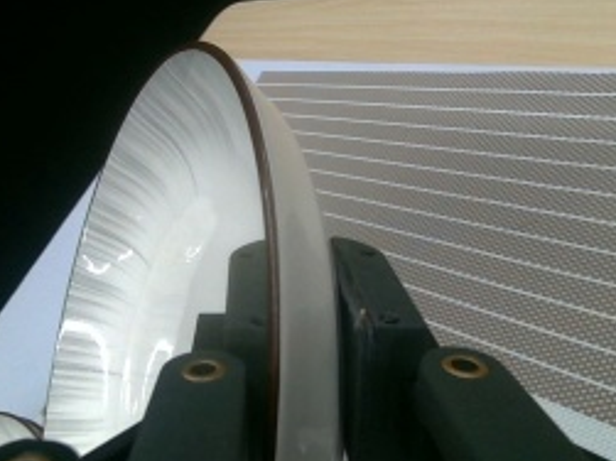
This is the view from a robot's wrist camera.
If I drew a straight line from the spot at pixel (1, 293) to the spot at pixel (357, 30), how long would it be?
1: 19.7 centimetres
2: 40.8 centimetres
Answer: 2: 40.8 centimetres
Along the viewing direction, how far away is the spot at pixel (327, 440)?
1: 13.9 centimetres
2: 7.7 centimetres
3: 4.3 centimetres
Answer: 2: 7.7 centimetres
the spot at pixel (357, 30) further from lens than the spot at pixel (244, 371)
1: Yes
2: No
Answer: 1: Yes
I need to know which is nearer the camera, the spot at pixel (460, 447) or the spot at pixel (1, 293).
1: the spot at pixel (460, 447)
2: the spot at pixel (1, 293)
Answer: 1: the spot at pixel (460, 447)
